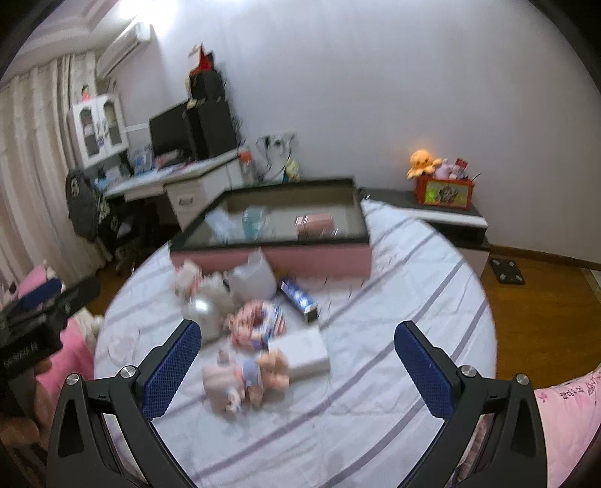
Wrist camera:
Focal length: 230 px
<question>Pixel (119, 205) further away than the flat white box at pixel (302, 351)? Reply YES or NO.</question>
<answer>YES</answer>
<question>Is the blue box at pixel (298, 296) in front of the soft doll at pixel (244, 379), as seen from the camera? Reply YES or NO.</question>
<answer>NO</answer>
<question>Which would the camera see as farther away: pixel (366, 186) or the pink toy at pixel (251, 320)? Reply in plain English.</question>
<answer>Pixel (366, 186) is farther.</answer>
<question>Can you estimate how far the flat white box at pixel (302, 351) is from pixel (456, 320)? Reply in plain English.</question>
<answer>Around 167mm, point to point.</answer>
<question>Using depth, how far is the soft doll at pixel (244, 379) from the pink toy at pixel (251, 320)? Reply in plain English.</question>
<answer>The distance is about 71mm.</answer>
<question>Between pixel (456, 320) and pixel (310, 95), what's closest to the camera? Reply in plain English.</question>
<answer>Pixel (456, 320), it seems.</answer>
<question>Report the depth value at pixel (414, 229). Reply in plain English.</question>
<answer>Maybe 352mm.</answer>
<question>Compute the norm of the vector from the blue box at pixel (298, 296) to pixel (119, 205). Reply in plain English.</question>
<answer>Close to 1977mm.</answer>
